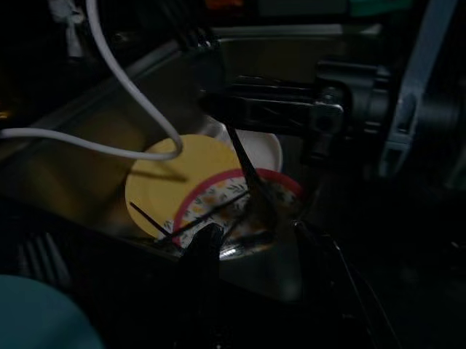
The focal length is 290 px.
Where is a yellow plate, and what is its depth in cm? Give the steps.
Location: (159, 185)
Opposite edges: (130, 215), (215, 139)
Apparent size = √((215 - 130)² + (215 - 139)²) = 114 px
Physical size ≈ 19.6 cm
Depth = focal length · physical size / apparent size = 290 · 19.6 / 114 = 49.9 cm
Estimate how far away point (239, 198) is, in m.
0.457
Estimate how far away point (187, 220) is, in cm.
43.5
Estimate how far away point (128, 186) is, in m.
0.482
